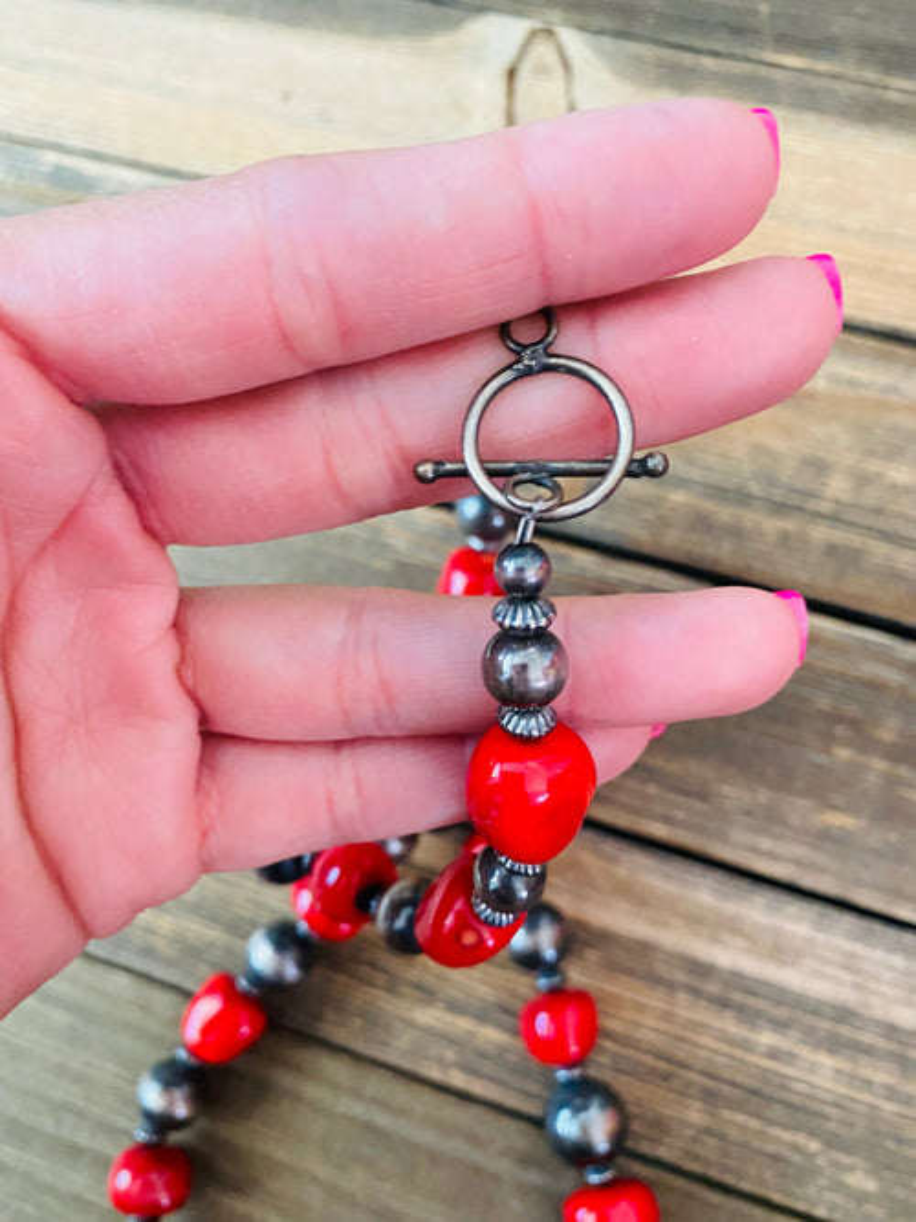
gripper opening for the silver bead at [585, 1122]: 0.5 inches
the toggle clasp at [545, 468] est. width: 1.2 inches
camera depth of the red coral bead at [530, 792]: 7.5 inches
